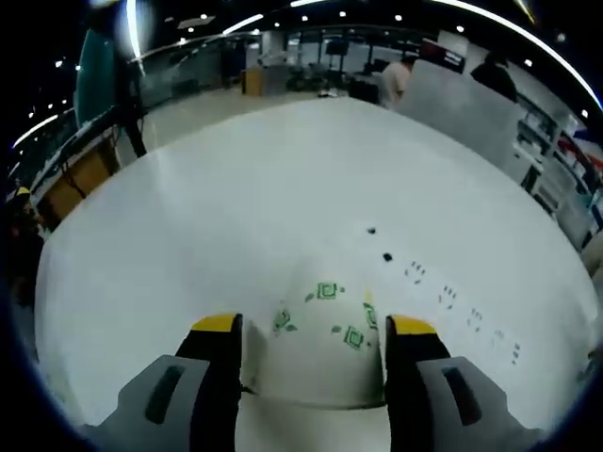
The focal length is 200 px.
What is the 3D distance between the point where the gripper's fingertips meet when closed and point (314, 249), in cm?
6.8

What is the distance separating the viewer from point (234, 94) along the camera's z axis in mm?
4200

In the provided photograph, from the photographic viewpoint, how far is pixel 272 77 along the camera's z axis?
3.76 m

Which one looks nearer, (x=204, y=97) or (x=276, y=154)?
(x=276, y=154)

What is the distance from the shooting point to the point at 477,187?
0.30 m

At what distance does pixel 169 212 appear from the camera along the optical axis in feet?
0.68

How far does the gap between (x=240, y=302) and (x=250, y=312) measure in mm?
11

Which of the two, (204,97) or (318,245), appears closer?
(318,245)

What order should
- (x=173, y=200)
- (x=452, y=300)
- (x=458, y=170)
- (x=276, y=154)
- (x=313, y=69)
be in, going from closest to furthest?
1. (x=452, y=300)
2. (x=173, y=200)
3. (x=276, y=154)
4. (x=458, y=170)
5. (x=313, y=69)

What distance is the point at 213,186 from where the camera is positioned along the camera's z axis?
242 mm

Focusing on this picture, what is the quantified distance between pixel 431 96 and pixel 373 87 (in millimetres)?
3471

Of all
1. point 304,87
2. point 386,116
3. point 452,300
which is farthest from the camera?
point 304,87

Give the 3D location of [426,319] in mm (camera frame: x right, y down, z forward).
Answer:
(98, 77, 138)

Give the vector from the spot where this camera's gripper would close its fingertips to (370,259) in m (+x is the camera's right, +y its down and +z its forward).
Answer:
(0.044, -0.027, 0.052)

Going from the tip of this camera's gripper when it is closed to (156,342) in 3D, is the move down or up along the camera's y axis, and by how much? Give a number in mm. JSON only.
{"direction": "down", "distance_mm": 38}

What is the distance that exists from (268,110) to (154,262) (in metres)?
0.51

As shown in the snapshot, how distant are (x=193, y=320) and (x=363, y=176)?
268mm

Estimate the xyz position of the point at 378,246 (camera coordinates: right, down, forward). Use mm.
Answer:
(66, 17, 190)

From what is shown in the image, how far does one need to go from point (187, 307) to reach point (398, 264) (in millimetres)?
193

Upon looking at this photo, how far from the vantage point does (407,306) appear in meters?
0.15

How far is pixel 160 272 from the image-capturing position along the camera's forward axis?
0.15 metres

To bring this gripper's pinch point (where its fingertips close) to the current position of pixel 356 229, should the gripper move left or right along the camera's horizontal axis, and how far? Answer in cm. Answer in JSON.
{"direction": "right", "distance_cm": 3.5}

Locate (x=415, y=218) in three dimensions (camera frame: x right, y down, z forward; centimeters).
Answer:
(12.7, -1.3, 22.1)

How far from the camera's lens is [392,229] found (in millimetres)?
207

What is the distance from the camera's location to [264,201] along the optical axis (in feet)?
0.74

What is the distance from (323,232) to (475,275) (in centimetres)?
18.4

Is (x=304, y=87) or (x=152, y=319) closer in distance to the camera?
(x=152, y=319)
